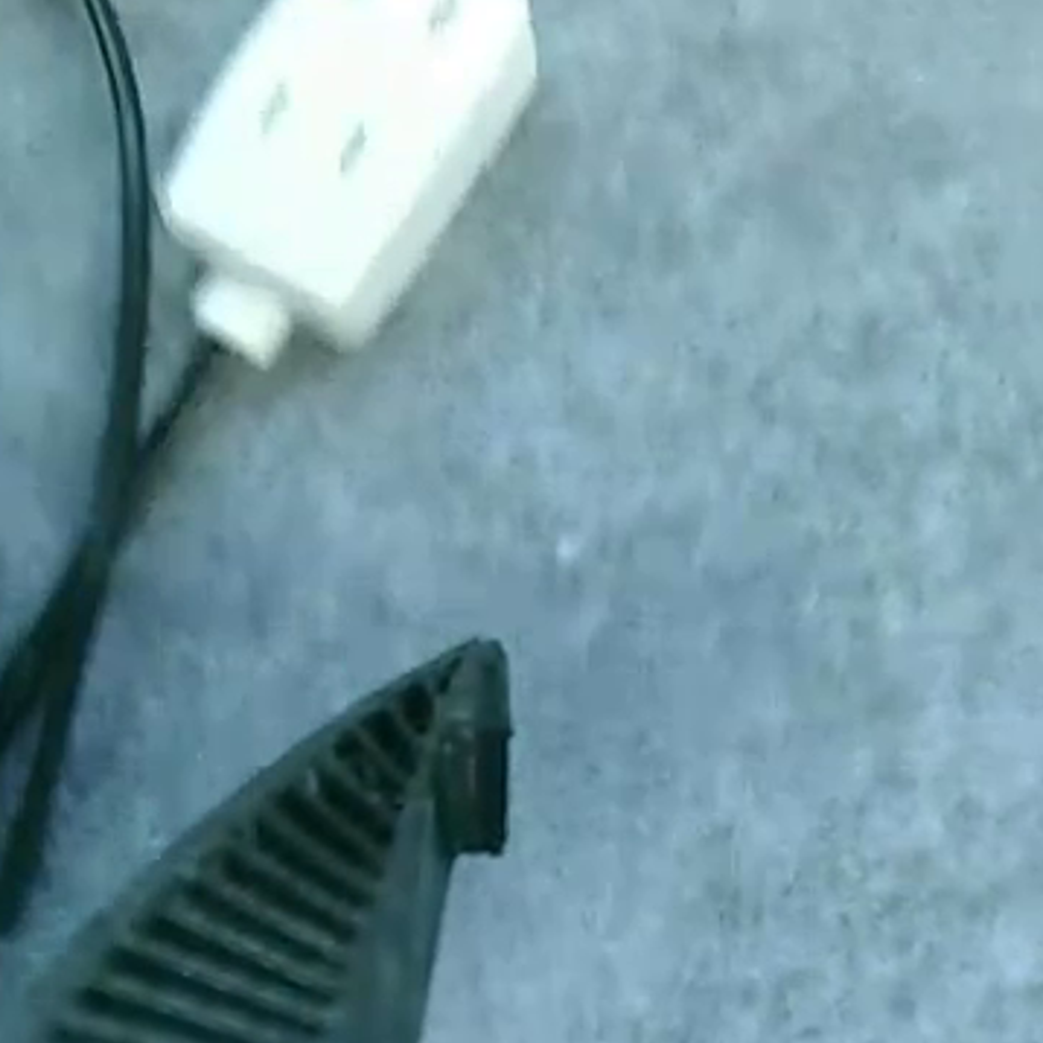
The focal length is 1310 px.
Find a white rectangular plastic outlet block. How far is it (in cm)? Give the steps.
Position in the image: (351, 123)
Endpoints: (225, 66), (452, 217)
Span in pixels = √((452 - 225)² + (217 - 66)²) = 273 px
Physical span ≈ 3.3 cm
Distance from the camera = focal length × physical span / span in pixels = 1310 × 3.3 / 273 = 15.8 cm
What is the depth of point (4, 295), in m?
0.174
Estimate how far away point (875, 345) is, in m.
0.173
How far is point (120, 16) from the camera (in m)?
0.187
